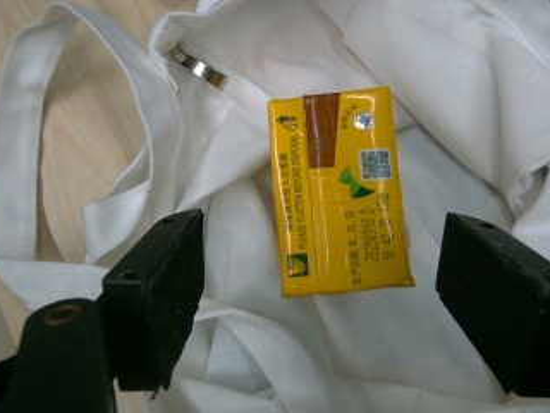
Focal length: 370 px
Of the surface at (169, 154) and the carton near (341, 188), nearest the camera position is the carton near (341, 188).
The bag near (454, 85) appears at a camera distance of 20.0 centimetres.
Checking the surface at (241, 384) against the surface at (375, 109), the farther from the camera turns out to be the surface at (241, 384).
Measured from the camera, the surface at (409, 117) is 22.5 centimetres away.
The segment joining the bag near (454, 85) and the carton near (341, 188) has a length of 13.1 centimetres.
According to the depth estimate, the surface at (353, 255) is 11.1 centimetres from the camera.
